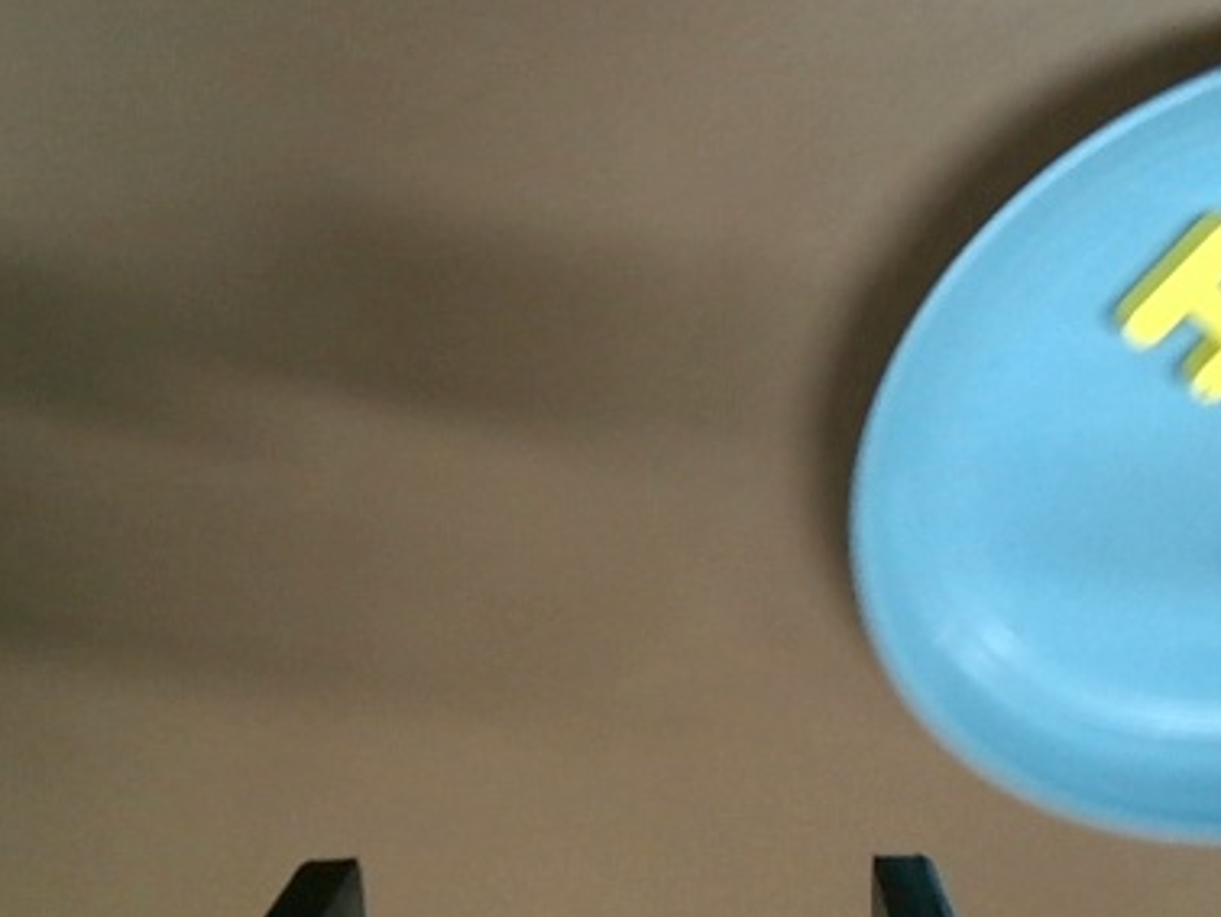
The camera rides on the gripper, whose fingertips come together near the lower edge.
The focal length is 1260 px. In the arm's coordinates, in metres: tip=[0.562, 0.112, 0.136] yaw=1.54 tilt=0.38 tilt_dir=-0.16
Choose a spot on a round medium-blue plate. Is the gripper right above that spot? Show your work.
Round medium-blue plate: at (1015, 636)
Going straight down, the gripper lands at: (675, 422)
Gap right in the picture ≈ 0.082 m
Gap up in the picture ≈ -0.055 m
Picture right, in the arm's axes = (cos(yaw), sin(yaw)) = (cos(1.54), sin(1.54)) = (0.031, 1.000)
Picture up, in the arm's axes = (-sin(yaw), cos(yaw)) = (-1.000, 0.031)
Move = gap right × picture right + gap up × picture up = 0.082 × (0.031, 1.000) + (-0.055) × (-1.000, 0.031) = (0.058, 0.080) m
New position = tip + move = (0.562, 0.112) + (0.058, 0.080) = (0.620, 0.192) m
Length of the move = √(0.058² + 0.080²) = 0.099 m
Lined up (within 0.02 m)? 0.099 ≥ 0.02, so no
